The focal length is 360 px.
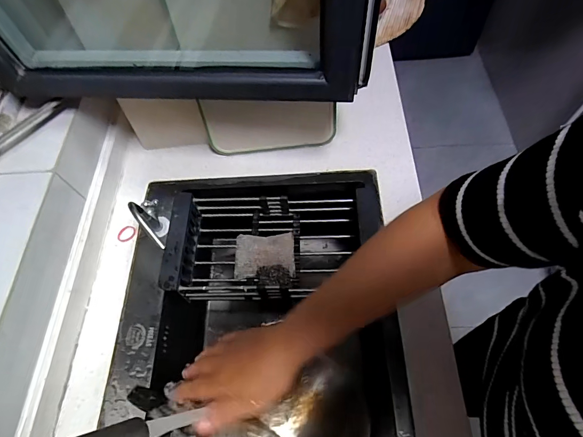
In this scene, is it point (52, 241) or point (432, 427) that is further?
point (52, 241)

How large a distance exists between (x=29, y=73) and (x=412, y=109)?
1357 mm

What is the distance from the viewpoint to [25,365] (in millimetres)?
523

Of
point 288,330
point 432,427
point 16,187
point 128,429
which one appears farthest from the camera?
point 16,187

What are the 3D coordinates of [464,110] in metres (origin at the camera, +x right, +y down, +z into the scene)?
(0.748, -0.468, 1.556)

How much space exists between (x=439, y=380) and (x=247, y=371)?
12.17 inches

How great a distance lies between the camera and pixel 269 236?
2.370 feet

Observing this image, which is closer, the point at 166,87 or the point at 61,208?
the point at 166,87

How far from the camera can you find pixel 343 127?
29.06 inches

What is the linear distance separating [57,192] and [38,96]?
6.06 inches

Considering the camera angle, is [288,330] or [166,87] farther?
[166,87]

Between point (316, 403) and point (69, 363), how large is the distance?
1.335ft

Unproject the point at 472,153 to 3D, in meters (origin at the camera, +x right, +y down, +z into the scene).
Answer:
(0.793, -0.283, 1.576)

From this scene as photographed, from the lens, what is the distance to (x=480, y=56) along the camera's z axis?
1.558 metres

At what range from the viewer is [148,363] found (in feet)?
1.789

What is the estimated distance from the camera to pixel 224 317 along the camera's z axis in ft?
2.627

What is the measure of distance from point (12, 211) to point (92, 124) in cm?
20.8

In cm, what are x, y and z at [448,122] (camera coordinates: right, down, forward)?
(67.5, -41.4, 155.3)

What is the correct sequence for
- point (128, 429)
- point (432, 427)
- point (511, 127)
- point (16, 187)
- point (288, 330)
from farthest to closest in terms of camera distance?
point (511, 127) > point (16, 187) > point (432, 427) > point (288, 330) > point (128, 429)

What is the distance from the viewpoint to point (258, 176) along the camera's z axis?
27.55 inches

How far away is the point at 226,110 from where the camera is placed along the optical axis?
64.7 cm

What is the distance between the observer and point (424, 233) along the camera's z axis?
0.357 m

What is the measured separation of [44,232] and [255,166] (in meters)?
0.374
